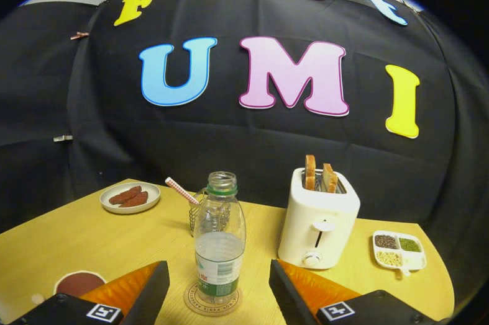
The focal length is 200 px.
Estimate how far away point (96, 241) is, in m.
0.395
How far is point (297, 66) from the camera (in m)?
0.482
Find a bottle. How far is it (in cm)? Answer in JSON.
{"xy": [219, 227], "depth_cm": 18.9}
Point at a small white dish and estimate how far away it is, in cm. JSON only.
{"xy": [153, 199], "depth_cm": 61.3}
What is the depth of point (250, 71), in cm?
53.5
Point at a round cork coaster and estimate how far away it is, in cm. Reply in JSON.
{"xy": [208, 309], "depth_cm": 23.1}
